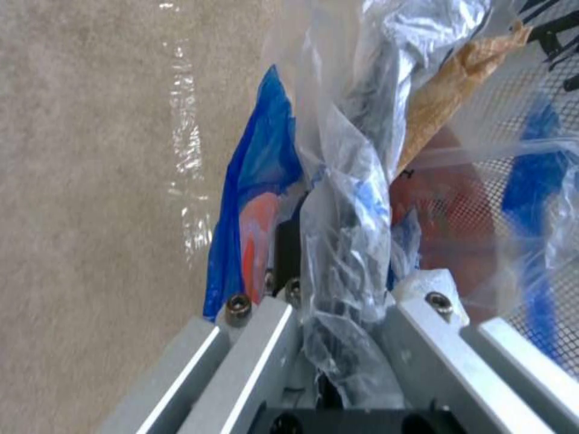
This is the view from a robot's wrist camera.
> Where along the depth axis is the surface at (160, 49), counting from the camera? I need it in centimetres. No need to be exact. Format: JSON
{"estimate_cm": 50}
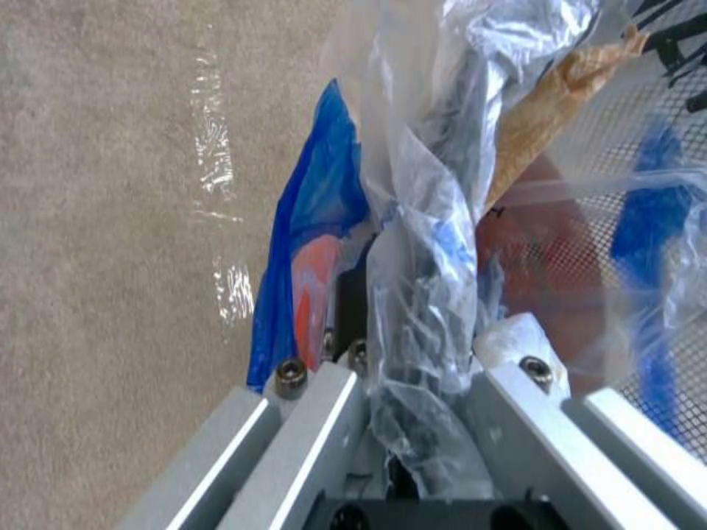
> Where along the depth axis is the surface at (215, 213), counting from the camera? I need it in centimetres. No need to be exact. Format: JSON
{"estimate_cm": 46}
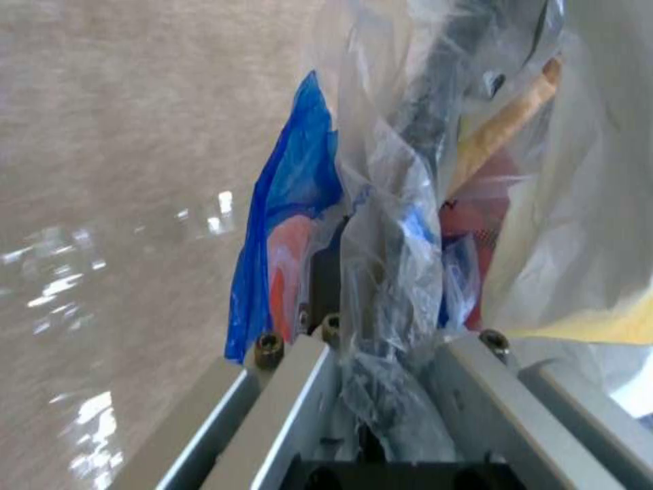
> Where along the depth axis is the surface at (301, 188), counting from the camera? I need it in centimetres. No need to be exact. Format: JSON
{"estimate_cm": 15}
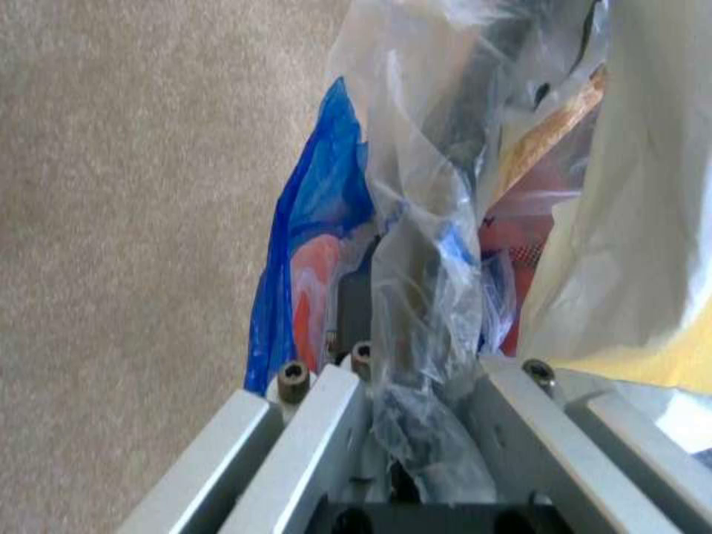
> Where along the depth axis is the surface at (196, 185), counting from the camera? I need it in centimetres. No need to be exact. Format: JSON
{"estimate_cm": 45}
